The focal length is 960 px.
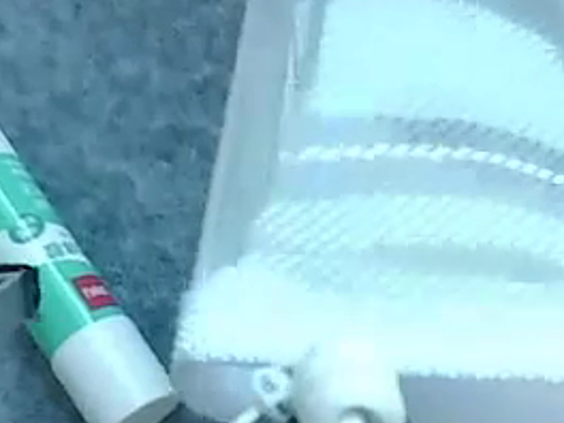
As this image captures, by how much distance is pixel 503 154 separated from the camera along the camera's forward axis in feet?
0.691

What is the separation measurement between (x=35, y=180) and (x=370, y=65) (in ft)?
0.284

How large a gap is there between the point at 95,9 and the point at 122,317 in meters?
0.079

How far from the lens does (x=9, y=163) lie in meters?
0.242

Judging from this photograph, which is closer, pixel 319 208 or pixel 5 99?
pixel 319 208

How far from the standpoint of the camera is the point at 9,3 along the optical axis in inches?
10.16

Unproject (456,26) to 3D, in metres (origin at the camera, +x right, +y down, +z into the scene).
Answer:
(0.040, -0.042, 0.222)

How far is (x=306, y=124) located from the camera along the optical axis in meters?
0.217

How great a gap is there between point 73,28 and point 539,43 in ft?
0.373

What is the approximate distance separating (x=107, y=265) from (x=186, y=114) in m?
0.041

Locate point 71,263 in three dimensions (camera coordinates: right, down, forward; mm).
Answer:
(-48, 12, 229)

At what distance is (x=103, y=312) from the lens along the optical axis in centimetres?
22.0

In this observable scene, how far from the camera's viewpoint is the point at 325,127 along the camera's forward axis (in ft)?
0.711

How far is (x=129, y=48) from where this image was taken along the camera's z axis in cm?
24.6

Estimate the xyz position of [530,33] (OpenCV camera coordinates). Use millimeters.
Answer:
(56, -40, 217)

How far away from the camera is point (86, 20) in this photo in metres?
0.251

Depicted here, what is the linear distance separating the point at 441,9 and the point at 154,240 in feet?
0.279

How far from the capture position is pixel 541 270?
20.1 cm
